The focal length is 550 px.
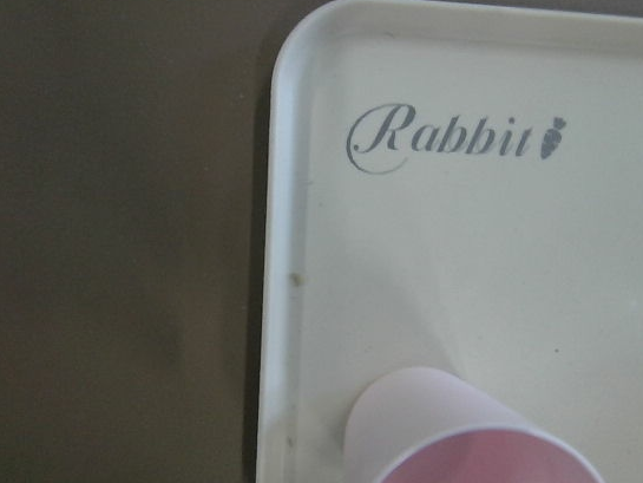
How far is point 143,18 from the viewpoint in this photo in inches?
8.19

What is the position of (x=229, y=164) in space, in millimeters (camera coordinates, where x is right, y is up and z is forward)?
(-36, 30, 214)

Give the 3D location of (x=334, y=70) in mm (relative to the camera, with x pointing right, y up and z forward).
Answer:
(5, 66, 212)

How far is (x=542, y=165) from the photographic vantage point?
0.721ft

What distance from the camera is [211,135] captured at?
0.698ft

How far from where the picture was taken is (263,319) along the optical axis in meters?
0.214

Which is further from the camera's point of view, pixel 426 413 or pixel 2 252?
pixel 2 252

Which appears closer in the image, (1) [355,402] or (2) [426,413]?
(2) [426,413]

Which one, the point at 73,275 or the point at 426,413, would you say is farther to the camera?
the point at 73,275

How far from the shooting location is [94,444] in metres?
0.219

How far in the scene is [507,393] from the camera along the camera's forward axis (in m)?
0.227

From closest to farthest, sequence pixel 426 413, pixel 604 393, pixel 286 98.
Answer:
pixel 426 413
pixel 286 98
pixel 604 393

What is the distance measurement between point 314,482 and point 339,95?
156mm

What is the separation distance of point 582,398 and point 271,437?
131 mm

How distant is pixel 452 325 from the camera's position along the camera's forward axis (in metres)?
0.223

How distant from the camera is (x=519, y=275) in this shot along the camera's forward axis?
22.3cm

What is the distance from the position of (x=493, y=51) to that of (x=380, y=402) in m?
0.143

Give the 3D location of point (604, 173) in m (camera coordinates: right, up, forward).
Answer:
(0.116, 0.028, 0.221)

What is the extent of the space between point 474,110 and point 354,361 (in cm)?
11.2

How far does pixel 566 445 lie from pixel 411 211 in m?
0.110

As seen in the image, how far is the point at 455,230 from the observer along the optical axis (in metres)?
0.220

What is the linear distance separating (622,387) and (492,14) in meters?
0.163

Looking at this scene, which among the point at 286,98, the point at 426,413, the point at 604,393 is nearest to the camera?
the point at 426,413
